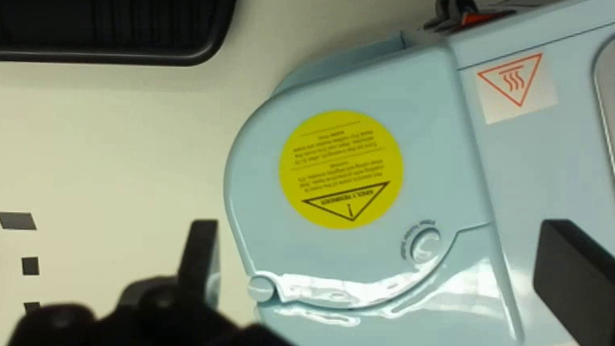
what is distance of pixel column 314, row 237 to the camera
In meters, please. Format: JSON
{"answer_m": 0.321}
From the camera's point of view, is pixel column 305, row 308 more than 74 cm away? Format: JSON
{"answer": false}
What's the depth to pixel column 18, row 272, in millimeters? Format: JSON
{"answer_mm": 578}
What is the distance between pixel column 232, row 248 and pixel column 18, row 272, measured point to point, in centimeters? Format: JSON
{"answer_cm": 22.5}
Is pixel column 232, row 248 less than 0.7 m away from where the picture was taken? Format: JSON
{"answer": true}
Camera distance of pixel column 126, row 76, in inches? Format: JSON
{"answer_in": 20.4}
